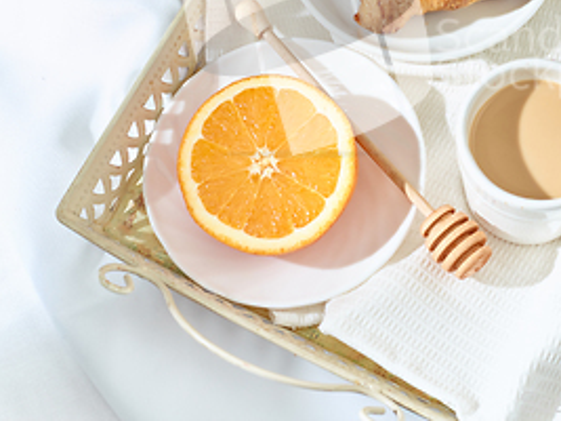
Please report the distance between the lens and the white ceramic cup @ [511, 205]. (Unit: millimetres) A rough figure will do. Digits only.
560

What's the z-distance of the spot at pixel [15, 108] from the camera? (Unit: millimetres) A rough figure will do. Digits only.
656

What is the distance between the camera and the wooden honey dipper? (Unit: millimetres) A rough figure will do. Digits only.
572

